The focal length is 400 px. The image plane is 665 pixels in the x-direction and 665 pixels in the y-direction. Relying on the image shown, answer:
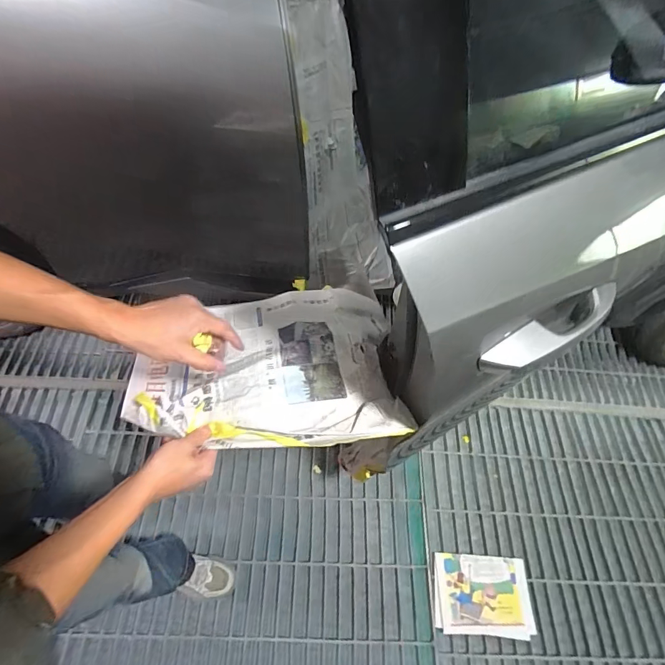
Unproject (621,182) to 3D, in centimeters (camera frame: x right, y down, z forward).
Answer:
(57.5, -29.9, 80.0)

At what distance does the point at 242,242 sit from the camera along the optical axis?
114.6 cm

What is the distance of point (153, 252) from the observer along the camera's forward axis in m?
1.122

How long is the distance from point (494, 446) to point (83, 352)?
1.555 metres

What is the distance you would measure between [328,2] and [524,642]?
160.7 centimetres

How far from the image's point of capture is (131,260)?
1.122 metres

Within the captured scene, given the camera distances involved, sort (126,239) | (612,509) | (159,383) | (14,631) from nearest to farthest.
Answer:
(14,631) < (159,383) < (126,239) < (612,509)

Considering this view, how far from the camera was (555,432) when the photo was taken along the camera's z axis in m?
1.461

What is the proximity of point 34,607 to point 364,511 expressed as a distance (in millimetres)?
1064

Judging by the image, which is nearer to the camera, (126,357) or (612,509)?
(612,509)

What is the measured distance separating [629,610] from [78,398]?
1889mm

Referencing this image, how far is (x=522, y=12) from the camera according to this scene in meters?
1.420

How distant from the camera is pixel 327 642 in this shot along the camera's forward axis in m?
1.103

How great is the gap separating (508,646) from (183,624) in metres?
0.910

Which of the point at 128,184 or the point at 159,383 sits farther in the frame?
the point at 128,184

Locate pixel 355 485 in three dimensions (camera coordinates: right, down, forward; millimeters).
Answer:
(77, 500, 1317)

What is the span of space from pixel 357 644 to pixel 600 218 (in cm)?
123.6

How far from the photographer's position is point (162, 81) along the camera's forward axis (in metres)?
0.780

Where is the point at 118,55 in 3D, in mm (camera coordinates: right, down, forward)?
(-396, -514, 744)

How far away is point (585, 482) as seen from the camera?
1.367m

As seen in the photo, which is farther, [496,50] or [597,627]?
[496,50]

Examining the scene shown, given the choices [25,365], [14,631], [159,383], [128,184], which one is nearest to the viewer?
[14,631]

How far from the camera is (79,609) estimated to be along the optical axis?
68.6 centimetres
